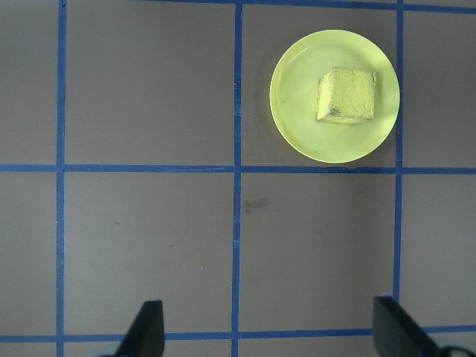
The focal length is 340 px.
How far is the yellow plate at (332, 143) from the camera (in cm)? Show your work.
Physical size ≈ 18.3 cm
Opposite edges: (335, 30), (335, 162)
Apparent size = 162 − 30 = 132 px
Depth = focal length × physical size ÷ apparent size = 340 × 18.3 ÷ 132 = 47.1 cm
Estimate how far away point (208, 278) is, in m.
0.489
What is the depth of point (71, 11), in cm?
46.7
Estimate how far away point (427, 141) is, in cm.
50.6
